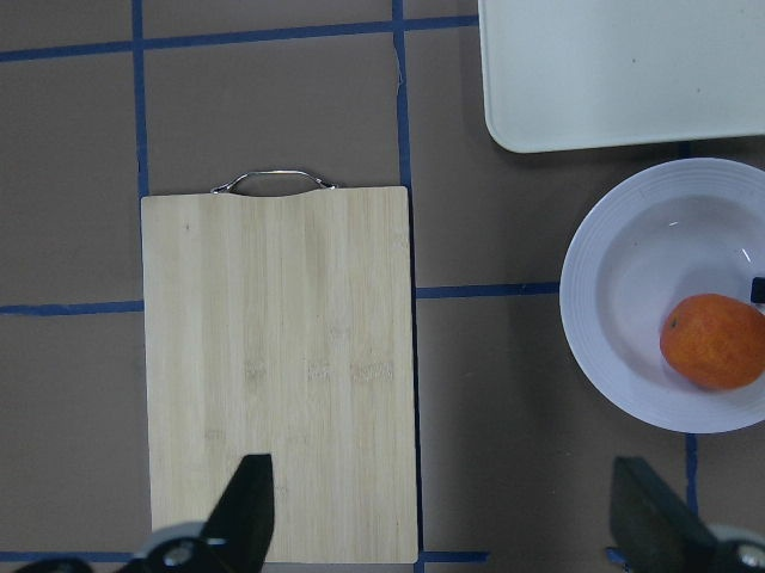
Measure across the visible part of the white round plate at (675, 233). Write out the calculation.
Real span ≈ 22.0 cm
Edges: (662, 164), (662, 427)
Span in pixels = 427 − 164 = 263 px
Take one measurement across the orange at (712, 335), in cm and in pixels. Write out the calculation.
Real span ≈ 7.7 cm
Edges: (712, 294), (712, 388)
Span in pixels = 388 − 294 = 94 px
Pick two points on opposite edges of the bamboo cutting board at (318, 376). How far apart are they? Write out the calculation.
Real span ≈ 24.7 cm
Edges: (148, 381), (413, 374)
Span in pixels = √((413 − 148)² + (381 − 374)²) = 265 px
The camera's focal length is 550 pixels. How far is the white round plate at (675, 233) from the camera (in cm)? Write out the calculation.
Distance from the camera = focal length × real span ÷ span in pixels = 550 × 22.0 ÷ 263 = 46.0 cm
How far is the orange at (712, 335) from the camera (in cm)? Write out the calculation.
Distance from the camera = focal length × real span ÷ span in pixels = 550 × 7.7 ÷ 94 = 45.1 cm
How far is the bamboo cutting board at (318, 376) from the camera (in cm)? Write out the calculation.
Distance from the camera = focal length × real span ÷ span in pixels = 550 × 24.7 ÷ 265 = 51.3 cm
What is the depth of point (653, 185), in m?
0.455
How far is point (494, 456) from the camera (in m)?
0.497
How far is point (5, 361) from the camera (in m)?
0.530
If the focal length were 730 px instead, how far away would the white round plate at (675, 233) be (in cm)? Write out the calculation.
Distance from the camera = focal length × real span ÷ span in pixels = 730 × 22.0 ÷ 263 = 61.1 cm
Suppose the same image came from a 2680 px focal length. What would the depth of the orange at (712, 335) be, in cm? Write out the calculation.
Distance from the camera = focal length × real span ÷ span in pixels = 2680 × 7.7 ÷ 94 = 219.5 cm
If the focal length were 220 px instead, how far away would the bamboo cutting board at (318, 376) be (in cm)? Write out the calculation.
Distance from the camera = focal length × real span ÷ span in pixels = 220 × 24.7 ÷ 265 = 20.5 cm
